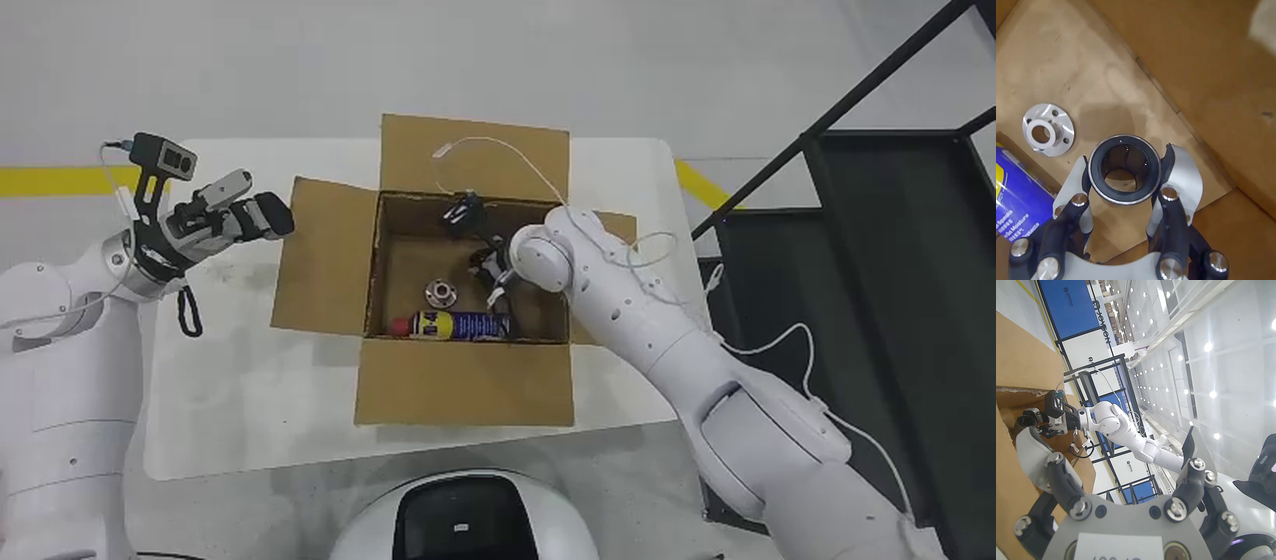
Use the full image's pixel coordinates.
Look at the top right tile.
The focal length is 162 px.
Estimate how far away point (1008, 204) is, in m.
0.144
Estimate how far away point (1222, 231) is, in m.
0.153
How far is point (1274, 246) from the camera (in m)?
0.113
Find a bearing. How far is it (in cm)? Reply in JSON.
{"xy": [1110, 193], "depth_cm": 9.9}
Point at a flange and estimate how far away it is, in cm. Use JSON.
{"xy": [1049, 129], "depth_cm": 15.2}
